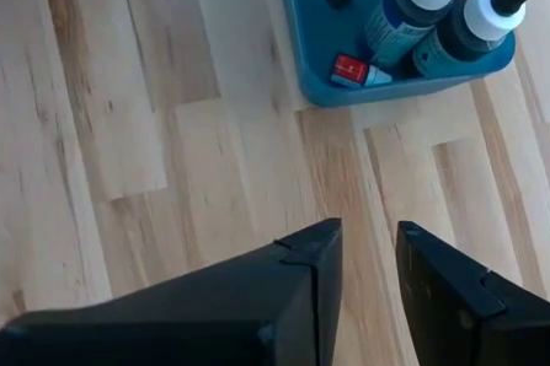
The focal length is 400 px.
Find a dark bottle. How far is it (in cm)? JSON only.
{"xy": [469, 33], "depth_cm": 20.8}
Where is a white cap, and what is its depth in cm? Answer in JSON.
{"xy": [491, 25], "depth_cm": 19.5}
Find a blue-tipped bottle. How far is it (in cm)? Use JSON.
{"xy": [415, 5], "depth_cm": 20.3}
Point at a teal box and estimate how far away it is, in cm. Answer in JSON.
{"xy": [326, 27], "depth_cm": 27.9}
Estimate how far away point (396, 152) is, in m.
0.28
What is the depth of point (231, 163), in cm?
25.6
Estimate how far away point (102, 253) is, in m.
0.23
